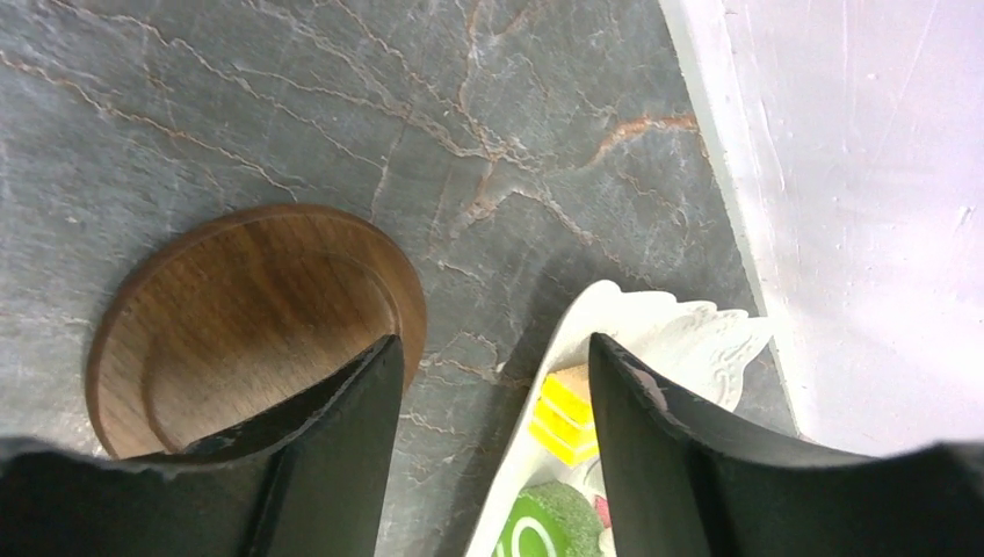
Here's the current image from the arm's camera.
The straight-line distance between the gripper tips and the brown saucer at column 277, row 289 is 6.1 cm.
